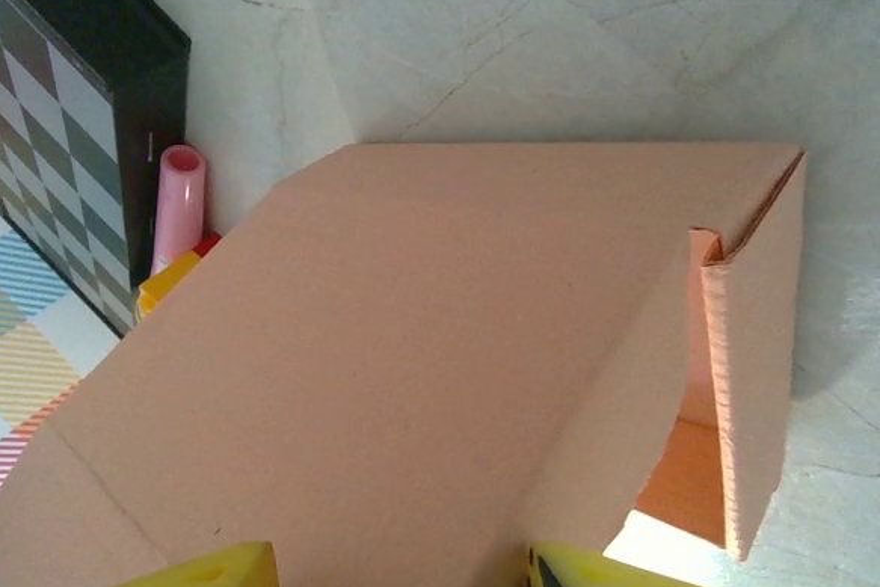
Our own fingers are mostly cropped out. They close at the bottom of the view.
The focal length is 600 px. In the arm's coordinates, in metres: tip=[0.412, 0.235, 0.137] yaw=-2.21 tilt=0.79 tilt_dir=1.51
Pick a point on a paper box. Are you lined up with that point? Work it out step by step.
Paper box: pixel (429, 368)
Spot straight below the gripper: (408, 562)
Error right in the image ≈ -0.021 m, after correcting for the viewing angle (in raw pixels, the point is right of the landing spot)
Error up in the image ≈ 0.002 m
Image right, in the arm's axes = (cos(yaw), sin(yaw)) = (cos(-2.21), sin(-2.21)) = (-0.597, -0.803)
Image up, in the arm's axes = (-sin(yaw), cos(yaw)) = (0.803, -0.597)
Move = error right · image right + error up · image up = -0.021 · (-0.597, -0.803) + 0.002 · (0.803, -0.597) = (0.014, 0.016) m
New position = tip + move = (0.412, 0.235) + (0.014, 0.016) = (0.426, 0.251) m
Length of the move = √(0.014² + 0.016²) = 0.021 m
Lined up (within 0.02 m)? 0.021 ≥ 0.02, so no
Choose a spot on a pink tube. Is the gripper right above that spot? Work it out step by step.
Pink tube: pixel (180, 207)
Spot straight below the gripper: (408, 562)
Error right in the image ≈ -0.239 m
Error up in the image ≈ -0.097 m, after correcting for the viewing angle (in raw pixels, the point is above the landing spot)
Image right, in the arm's axes = (cos(yaw), sin(yaw)) = (cos(-2.21), sin(-2.21)) = (-0.597, -0.803)
Image up, in the arm's axes = (-sin(yaw), cos(yaw)) = (0.803, -0.597)
Move = error right · image right + error up · image up = -0.239 · (-0.597, -0.803) + (-0.097) · (0.803, -0.597) = (0.065, 0.250) m
New position = tip + move = (0.412, 0.235) + (0.065, 0.250) = (0.477, 0.485) m
Length of the move = √(0.065² + 0.250²) = 0.258 m
Lined up (within 0.02 m)? 0.258 ≥ 0.02, so no
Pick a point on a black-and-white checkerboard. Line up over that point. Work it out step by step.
Black-and-white checkerboard: pixel (36, 112)
Spot straight below the gripper: (408, 562)
Error right in the image ≈ -0.313 m
Error up in the image ≈ -0.055 m, after correcting for the viewing angle (in raw pixels, the point is above the landing spot)
Image right, in the arm's axes = (cos(yaw), sin(yaw)) = (cos(-2.21), sin(-2.21)) = (-0.597, -0.803)
Image up, in the arm's axes = (-sin(yaw), cos(yaw)) = (0.803, -0.597)
Move = error right · image right + error up · image up = -0.313 · (-0.597, -0.803) + (-0.055) · (0.803, -0.597) = (0.143, 0.284) m
New position = tip + move = (0.412, 0.235) + (0.143, 0.284) = (0.555, 0.519) m
Length of the move = √(0.143² + 0.284²) = 0.318 m
Already lined up (within 0.02 m)? 0.318 ≥ 0.02, so no
